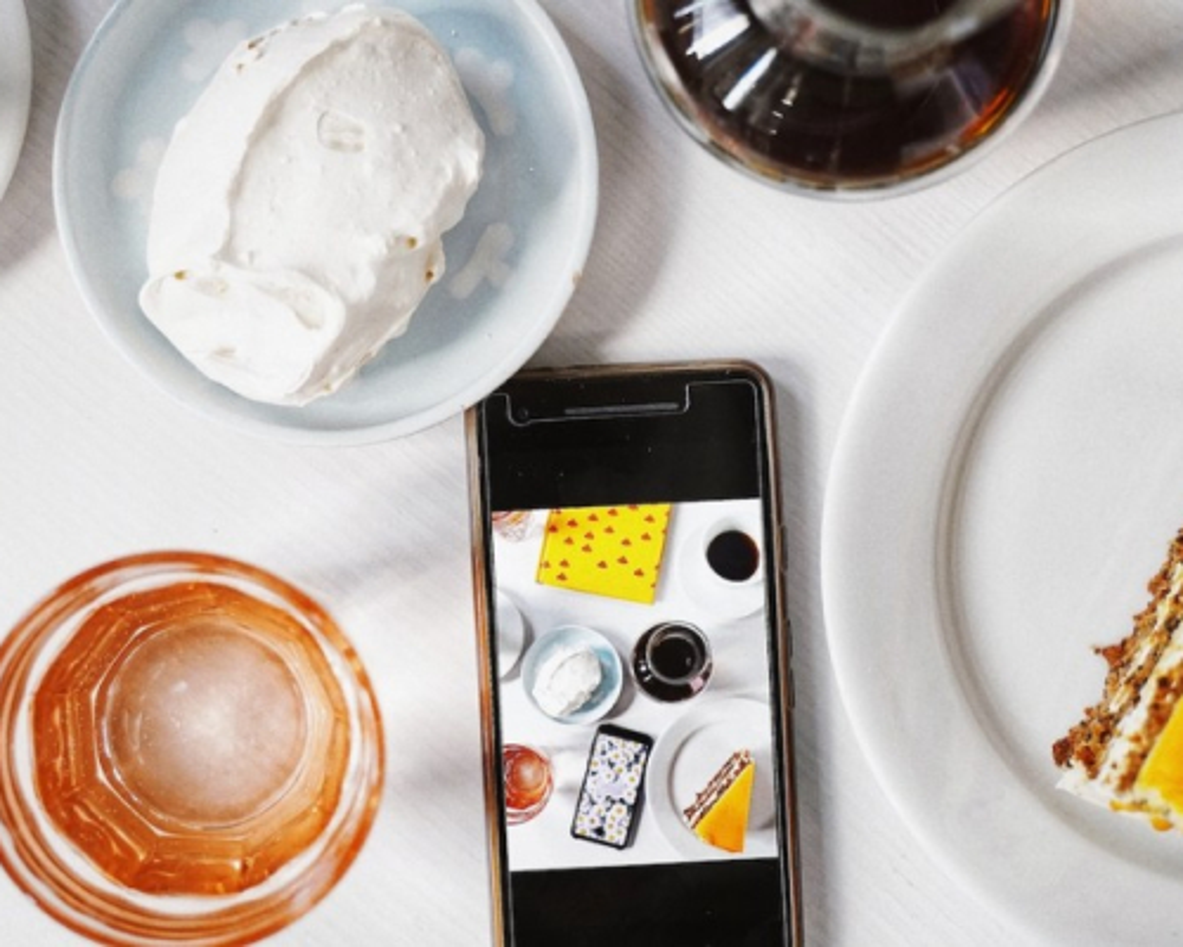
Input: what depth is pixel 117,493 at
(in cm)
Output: Close to 54.3 centimetres.
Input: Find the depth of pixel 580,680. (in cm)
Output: Around 53.6 centimetres.
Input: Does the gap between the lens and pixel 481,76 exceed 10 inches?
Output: yes
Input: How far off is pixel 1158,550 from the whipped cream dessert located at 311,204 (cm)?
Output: About 22.4 centimetres, straight-line.
